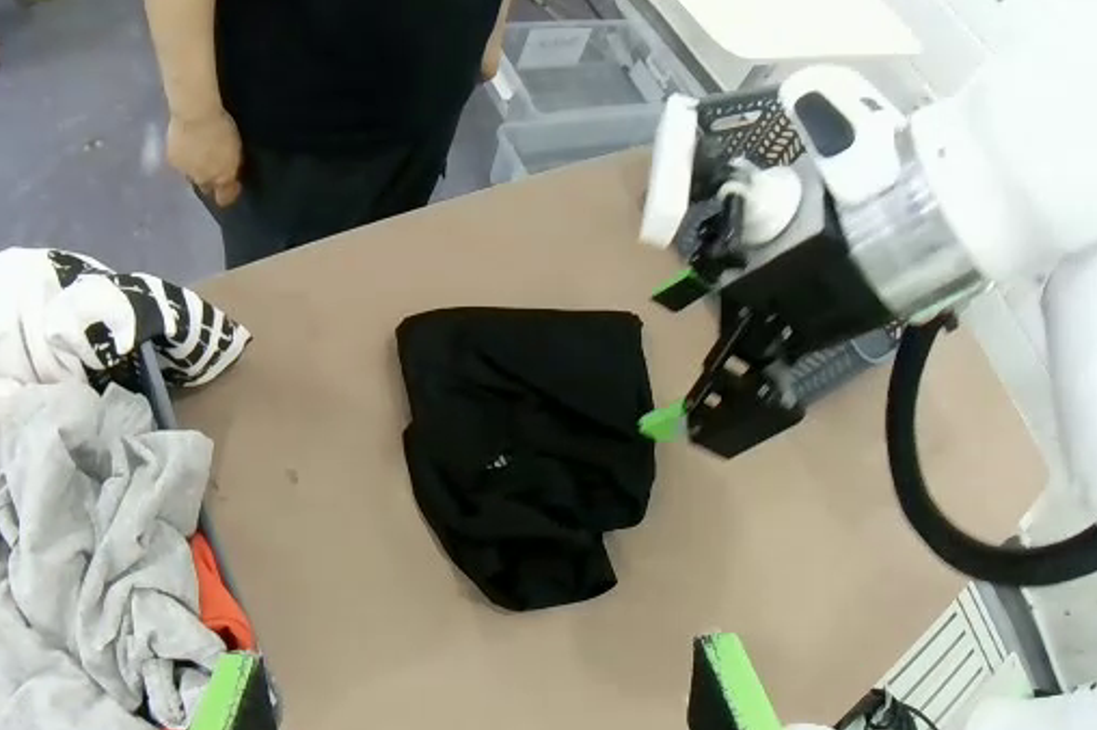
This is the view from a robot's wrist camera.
What's the black garment at 530,456's width? Reply in plain English.
Somewhere near 19.7 centimetres.
Estimate depth: the black garment at 530,456. Reply in plain English.
The depth is 57.5 centimetres.
